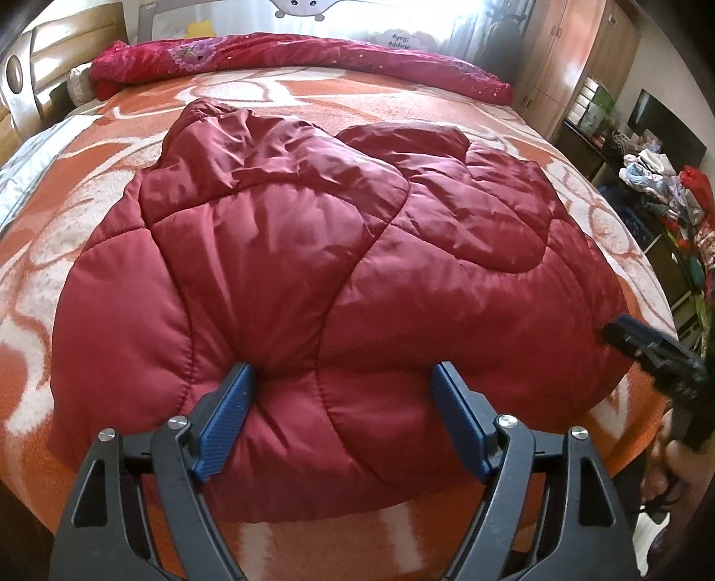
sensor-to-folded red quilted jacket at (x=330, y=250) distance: 12.5 centimetres
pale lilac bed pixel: not in this picture
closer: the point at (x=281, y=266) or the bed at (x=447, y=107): the point at (x=281, y=266)
